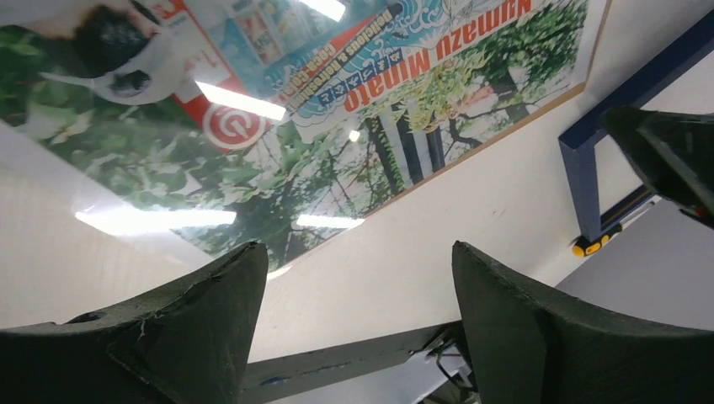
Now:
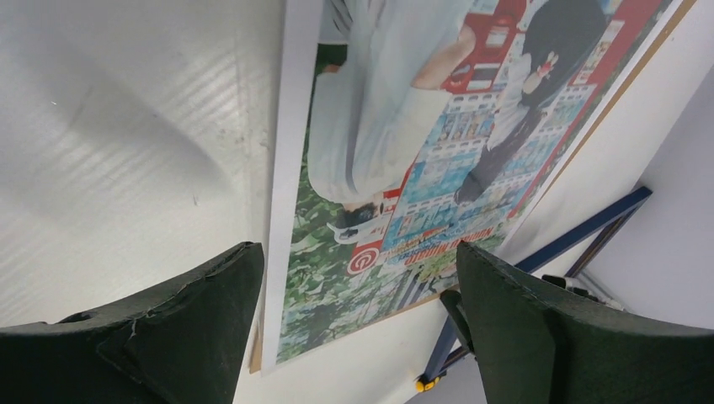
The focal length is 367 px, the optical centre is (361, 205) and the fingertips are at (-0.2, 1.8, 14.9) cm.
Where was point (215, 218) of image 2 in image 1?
out of view
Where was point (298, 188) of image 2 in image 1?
out of view
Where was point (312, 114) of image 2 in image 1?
out of view
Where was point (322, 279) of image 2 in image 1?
[181, 169]
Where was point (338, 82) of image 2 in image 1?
out of view
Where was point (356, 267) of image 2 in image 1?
[232, 136]
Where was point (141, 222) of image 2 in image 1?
out of view
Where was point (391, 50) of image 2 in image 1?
out of view
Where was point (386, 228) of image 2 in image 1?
[217, 52]
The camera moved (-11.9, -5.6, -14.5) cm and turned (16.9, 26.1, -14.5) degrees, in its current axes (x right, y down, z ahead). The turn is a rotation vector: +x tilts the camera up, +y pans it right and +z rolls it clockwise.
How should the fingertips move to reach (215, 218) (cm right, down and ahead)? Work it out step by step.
Match in image 1: out of view, so can't triangulate
Depth by eye ≈ 17.7 cm
Right of the camera = (x − centre x) × depth ÷ focal length = (215 − 361) × 17.7 ÷ 367 = -7.0 cm
Down from the camera = (y − centre y) × depth ÷ focal length = (218 − 205) × 17.7 ÷ 367 = 0.6 cm
From the fingertips = (right, down, depth) − fingertips = (-7.0, 0.6, 17.7) − (-0.2, 1.8, 14.9) = (-6.8, -1.2, 2.8) cm
Is that point where the fingertips would close? no
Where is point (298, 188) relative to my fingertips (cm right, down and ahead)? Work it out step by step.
Match in image 1: out of view, so can't triangulate
Depth by eye ≈ 18.8 cm
Right of the camera = (x − centre x) × depth ÷ focal length = (298 − 361) × 18.8 ÷ 367 = -3.2 cm
Down from the camera = (y − centre y) × depth ÷ focal length = (188 − 205) × 18.8 ÷ 367 = -0.9 cm
From the fingertips = (right, down, depth) − fingertips = (-3.2, -0.9, 18.8) − (-0.2, 1.8, 14.9) = (-3.0, -2.7, 3.9) cm
Is that point where the fingertips would close? no
